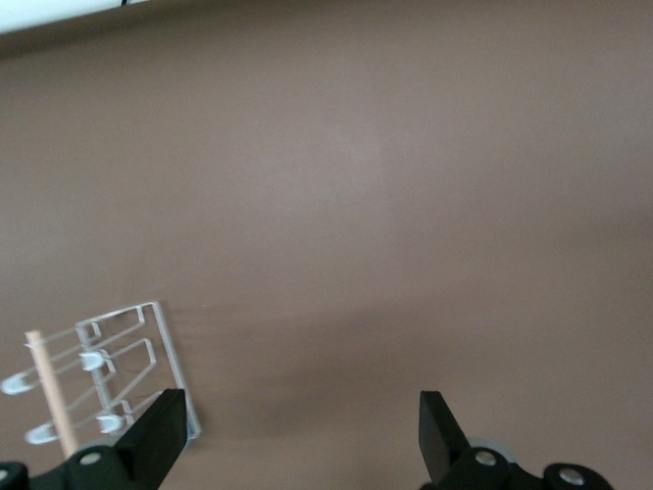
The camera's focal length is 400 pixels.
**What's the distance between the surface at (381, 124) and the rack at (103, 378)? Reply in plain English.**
Looks like 58.7 centimeters.

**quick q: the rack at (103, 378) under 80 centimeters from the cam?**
yes

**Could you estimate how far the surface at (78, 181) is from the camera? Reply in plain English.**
Around 60.8 centimeters.

